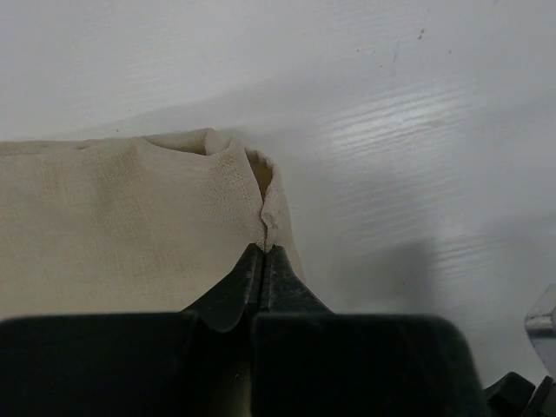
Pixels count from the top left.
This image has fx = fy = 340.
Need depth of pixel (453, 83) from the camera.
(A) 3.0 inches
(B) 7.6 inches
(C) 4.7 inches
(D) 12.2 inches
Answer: B
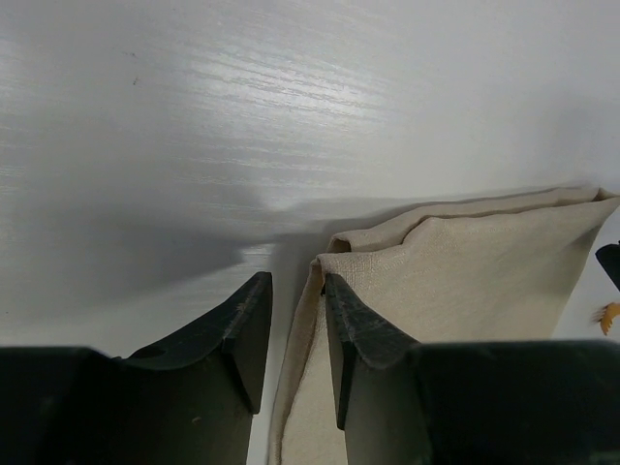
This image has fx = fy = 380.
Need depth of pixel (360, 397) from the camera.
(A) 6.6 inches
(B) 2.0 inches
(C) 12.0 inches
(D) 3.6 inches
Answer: B
